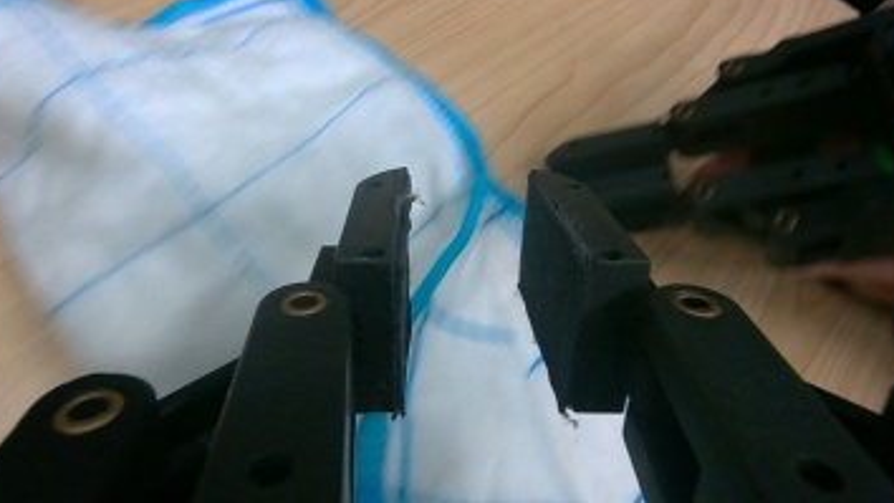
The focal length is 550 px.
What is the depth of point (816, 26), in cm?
32.2
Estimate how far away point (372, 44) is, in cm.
22.3
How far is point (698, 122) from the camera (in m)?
0.17
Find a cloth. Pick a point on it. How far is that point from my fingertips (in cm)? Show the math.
Where the fingertips would meet: pixel (463, 236), depth ≈ 11.4 cm
Cloth: pixel (172, 140), depth ≈ 16.0 cm
Ahead = object depth − fingertip depth = 16.0 − 11.4 = 4.6 cm
Right of the fingertips ≈ -8.1 cm
Down from the fingertips ≈ -2.5 cm
Straight-line distance = √(ahead² + right² + down²) = √(4.6² + (-8.1)² + (-2.5)²) = 9.6 cm
